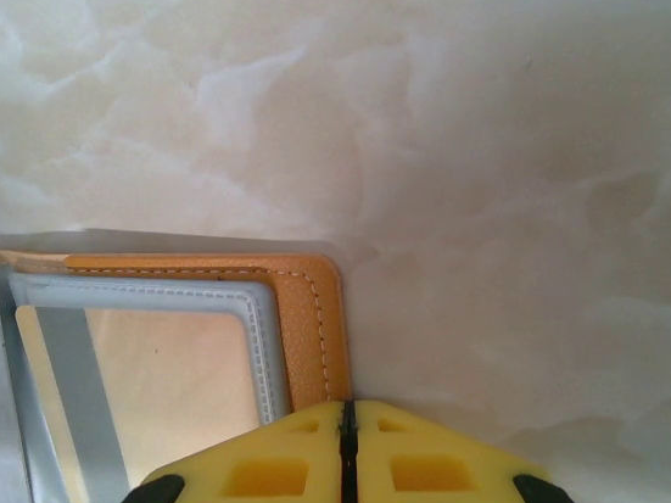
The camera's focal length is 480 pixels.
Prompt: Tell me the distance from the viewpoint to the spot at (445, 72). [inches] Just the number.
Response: 2.8

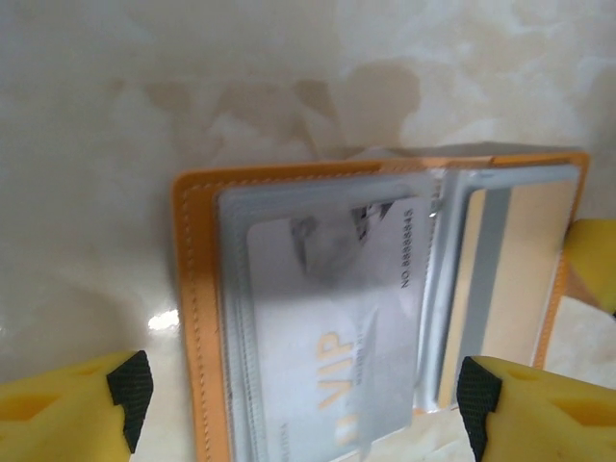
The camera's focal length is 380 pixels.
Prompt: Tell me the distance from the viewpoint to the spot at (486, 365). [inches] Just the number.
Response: 3.3

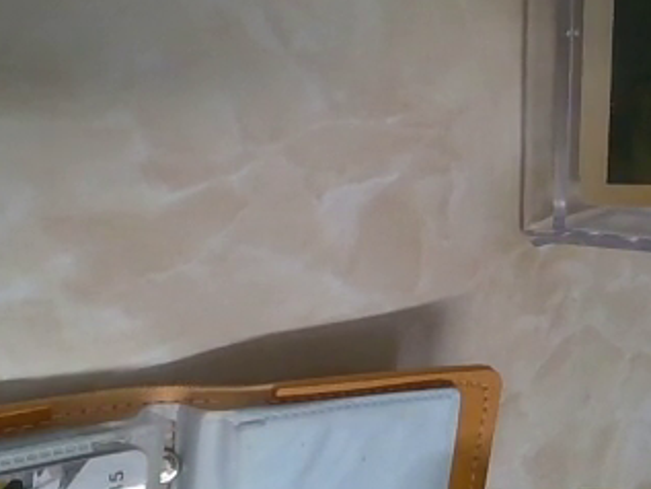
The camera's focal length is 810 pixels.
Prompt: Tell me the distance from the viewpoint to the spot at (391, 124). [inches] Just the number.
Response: 6.9

